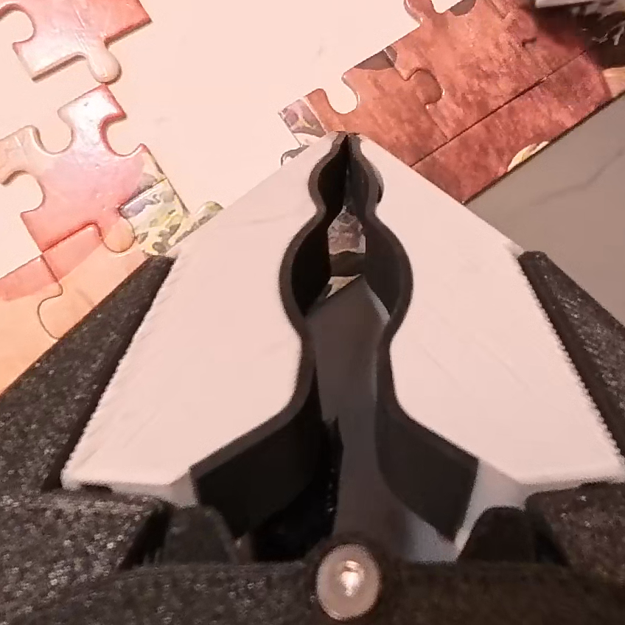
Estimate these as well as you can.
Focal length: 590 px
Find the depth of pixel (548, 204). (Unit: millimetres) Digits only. 154
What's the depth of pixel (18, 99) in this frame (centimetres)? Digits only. 14.9
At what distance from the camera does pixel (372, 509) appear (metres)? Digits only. 0.149
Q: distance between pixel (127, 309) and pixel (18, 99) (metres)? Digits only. 0.094
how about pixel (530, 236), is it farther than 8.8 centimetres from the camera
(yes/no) Yes
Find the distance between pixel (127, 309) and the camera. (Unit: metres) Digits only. 0.089
